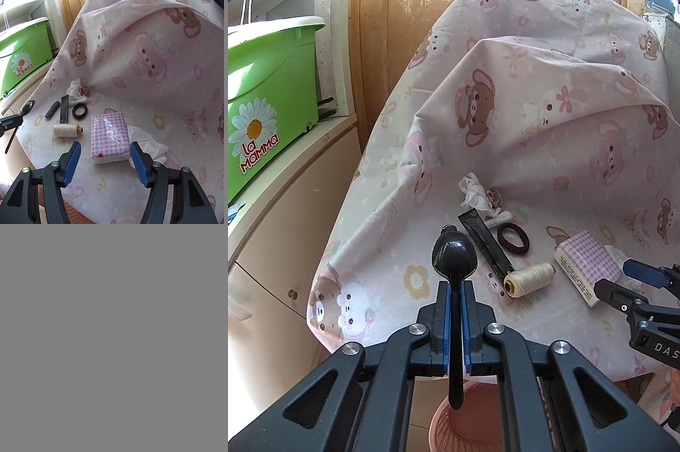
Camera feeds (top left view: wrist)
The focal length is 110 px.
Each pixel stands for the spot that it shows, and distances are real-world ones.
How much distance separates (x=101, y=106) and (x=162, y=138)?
0.13 metres

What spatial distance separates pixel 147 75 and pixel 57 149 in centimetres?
20.3

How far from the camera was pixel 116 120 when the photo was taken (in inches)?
6.17

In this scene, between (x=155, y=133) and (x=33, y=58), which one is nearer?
(x=155, y=133)

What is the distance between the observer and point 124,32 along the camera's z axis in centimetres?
13.7

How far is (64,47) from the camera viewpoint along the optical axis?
0.723ft

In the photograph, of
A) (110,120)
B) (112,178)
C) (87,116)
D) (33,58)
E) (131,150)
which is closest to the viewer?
(131,150)

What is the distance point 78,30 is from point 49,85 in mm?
163

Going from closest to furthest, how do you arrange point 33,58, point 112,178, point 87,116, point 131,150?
point 131,150 → point 112,178 → point 87,116 → point 33,58

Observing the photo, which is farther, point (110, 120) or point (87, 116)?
point (87, 116)

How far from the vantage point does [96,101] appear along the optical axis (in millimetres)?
234

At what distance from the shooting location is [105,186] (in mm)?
118

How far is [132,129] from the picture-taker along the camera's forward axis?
0.482 feet

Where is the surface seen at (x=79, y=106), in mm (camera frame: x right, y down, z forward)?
(-71, -12, 227)

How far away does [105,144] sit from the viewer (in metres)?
0.13

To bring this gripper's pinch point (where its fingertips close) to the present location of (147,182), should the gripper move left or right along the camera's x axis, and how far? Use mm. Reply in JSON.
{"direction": "right", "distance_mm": 32}

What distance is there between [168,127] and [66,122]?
19.3cm

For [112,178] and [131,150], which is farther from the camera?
[112,178]

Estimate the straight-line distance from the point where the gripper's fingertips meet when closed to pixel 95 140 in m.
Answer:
0.02

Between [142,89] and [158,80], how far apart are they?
3.8 cm

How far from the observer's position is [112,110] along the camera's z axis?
0.21 metres

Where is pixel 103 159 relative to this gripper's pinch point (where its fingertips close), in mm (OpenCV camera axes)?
(-3, 21, 1)

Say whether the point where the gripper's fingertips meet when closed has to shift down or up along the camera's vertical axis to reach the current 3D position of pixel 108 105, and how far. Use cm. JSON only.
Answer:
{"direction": "up", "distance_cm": 5.4}

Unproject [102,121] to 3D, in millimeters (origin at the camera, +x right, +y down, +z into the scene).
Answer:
(-14, 14, 157)

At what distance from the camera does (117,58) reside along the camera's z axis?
0.18 metres

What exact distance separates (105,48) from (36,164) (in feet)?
0.83

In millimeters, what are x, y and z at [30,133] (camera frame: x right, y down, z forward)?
(-186, 48, 185)
